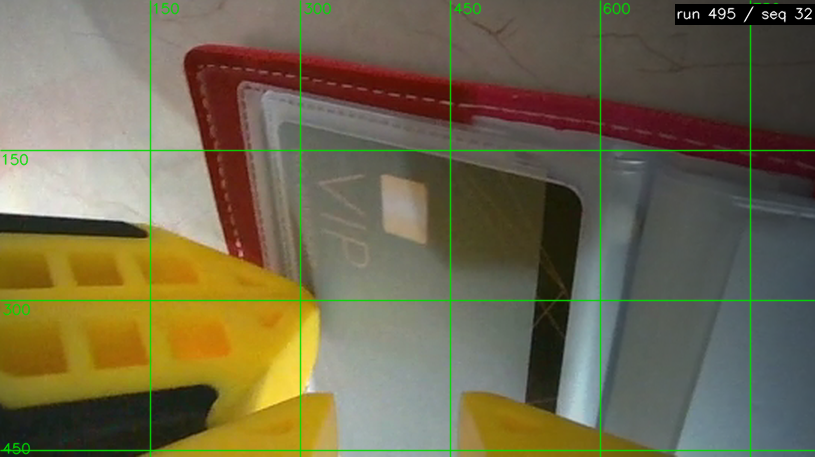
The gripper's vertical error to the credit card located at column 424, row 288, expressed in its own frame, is 1.5 centimetres up.
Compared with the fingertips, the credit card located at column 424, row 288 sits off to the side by 0.5 centimetres to the right.
